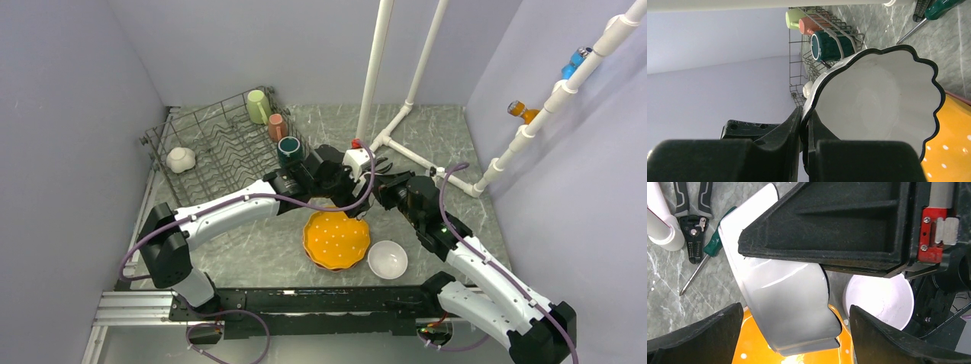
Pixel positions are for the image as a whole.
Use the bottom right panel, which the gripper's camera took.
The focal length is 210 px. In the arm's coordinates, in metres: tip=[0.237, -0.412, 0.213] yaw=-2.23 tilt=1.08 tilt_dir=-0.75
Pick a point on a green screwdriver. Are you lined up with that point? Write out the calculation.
Green screwdriver: at (714, 245)
Spot straight below the gripper: (795, 308)
Error right in the image: about -0.103 m
Error up in the image: about 0.106 m
Image right, in the arm's axes = (cos(yaw), sin(yaw)) = (cos(-2.23), sin(-2.23)) = (-0.612, -0.790)
Image up, in the arm's axes = (-sin(yaw), cos(yaw)) = (0.790, -0.612)
Move = error right * image right + error up * image up = -0.103 * (-0.612, -0.790) + 0.106 * (0.790, -0.612) = (0.147, 0.016) m
Goal = tip + move = (0.237, -0.412) + (0.147, 0.016) = (0.384, -0.396) m
Distance to move = sqrt(0.147^2 + 0.016^2) = 0.148 m
Lined up (within 0.02 m)? 0.148 >= 0.02, so no
